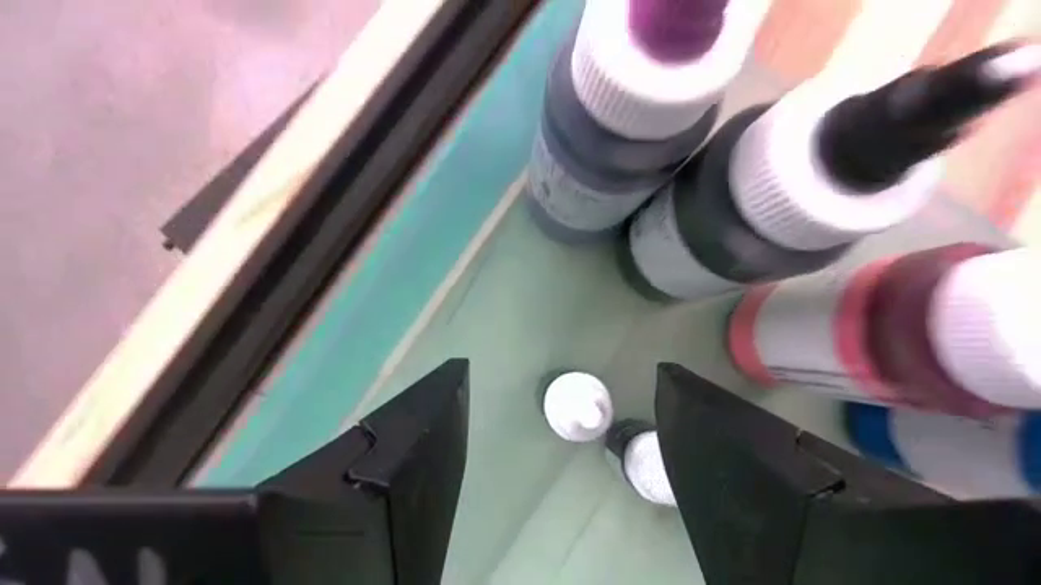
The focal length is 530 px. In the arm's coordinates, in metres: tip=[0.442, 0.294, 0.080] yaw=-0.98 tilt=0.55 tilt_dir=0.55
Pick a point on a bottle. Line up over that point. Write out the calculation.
Bottle: pixel (815, 171)
Spot straight below the gripper: (557, 393)
Offset right in the image ≈ 0.035 m
Offset up in the image ≈ 0.033 m
Image right, in the arm's axes = (cos(yaw), sin(yaw)) = (cos(-0.98), sin(-0.98)) = (0.557, -0.830)
Image up, in the arm's axes = (-sin(yaw), cos(yaw)) = (0.830, 0.557)
Move = offset right × image right + offset up × image up = 0.035 × (0.557, -0.830) + 0.033 × (0.830, 0.557) = (0.047, -0.011) m
Target = tip + move = (0.442, 0.294) + (0.047, -0.011) = (0.489, 0.283) m
Distance to move = √(0.047² + (-0.011)²) = 0.048 m
Lined up before the move (within 0.02 m)? 0.048 ≥ 0.02, so no
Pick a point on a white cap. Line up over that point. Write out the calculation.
White cap: pixel (984, 311)
Spot straight below the gripper: (557, 393)
Offset right in the image ≈ 0.067 m
Offset up in the image ≈ 0.012 m
Image right, in the arm's axes = (cos(yaw), sin(yaw)) = (cos(-0.98), sin(-0.98)) = (0.557, -0.830)
Image up, in the arm's axes = (-sin(yaw), cos(yaw)) = (0.830, 0.557)
Move = offset right × image right + offset up × image up = 0.067 × (0.557, -0.830) + 0.012 × (0.830, 0.557) = (0.047, -0.049) m
Target = tip + move = (0.442, 0.294) + (0.047, -0.049) = (0.489, 0.245) m
Distance to move = √(0.047² + (-0.049)²) = 0.068 m
Lined up before the move (within 0.02 m)? 0.068 ≥ 0.02, so no
